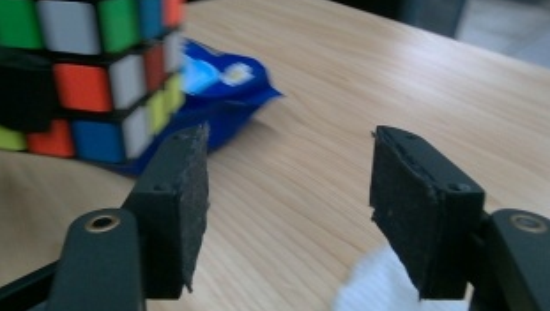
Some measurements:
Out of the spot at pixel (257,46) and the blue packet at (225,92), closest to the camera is the blue packet at (225,92).
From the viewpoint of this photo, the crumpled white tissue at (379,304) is 18 cm away.
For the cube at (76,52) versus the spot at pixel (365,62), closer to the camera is the cube at (76,52).
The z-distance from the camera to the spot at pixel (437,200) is 7 cm.
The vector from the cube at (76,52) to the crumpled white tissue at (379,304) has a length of 16 cm.
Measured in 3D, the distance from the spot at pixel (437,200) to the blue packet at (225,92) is 21 cm.
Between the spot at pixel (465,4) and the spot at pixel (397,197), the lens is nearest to the spot at pixel (397,197).
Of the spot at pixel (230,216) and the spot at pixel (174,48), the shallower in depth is the spot at pixel (174,48).
